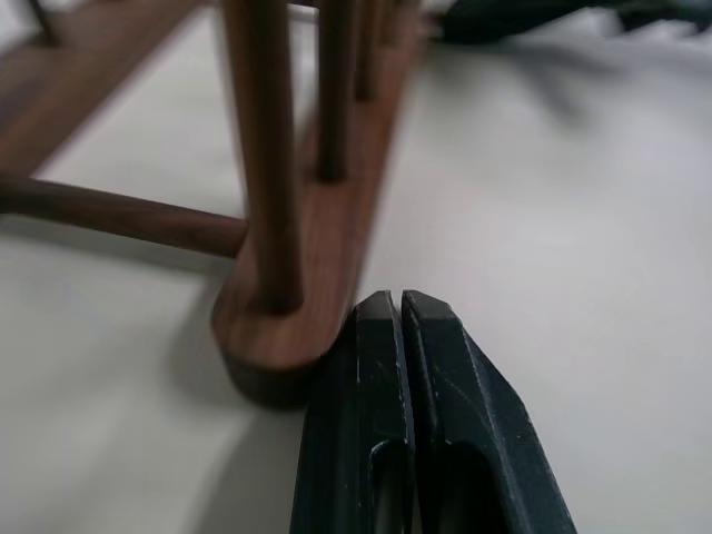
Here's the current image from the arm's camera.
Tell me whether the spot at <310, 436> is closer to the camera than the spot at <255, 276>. Yep.
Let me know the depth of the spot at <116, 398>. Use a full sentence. The distance between the lens and the spot at <116, 398> is 87 millimeters.
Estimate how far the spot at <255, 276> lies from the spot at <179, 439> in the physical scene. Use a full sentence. The segment joining the spot at <179, 439> and the spot at <255, 276> has a length of 35 millimeters.
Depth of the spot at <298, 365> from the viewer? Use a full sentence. Relative to the camera, the spot at <298, 365> sits at a depth of 74 millimeters.
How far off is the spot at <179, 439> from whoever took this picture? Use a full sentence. From the lens, the spot at <179, 439> is about 84 millimeters away.
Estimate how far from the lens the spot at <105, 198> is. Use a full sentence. Along the camera's viewing axis, the spot at <105, 198> is 106 millimeters out.
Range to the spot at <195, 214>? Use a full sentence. The spot at <195, 214> sits 106 millimeters from the camera.
